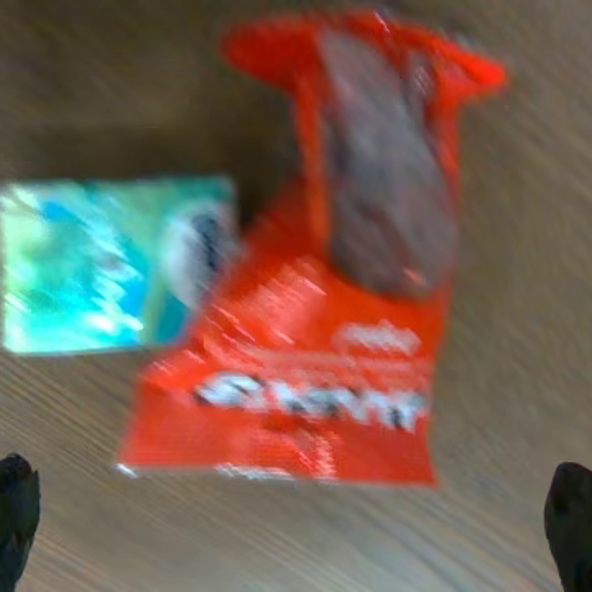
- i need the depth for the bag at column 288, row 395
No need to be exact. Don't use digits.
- sixteen centimetres
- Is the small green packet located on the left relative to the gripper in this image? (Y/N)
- Y
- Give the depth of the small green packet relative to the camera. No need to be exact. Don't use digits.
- seventeen centimetres
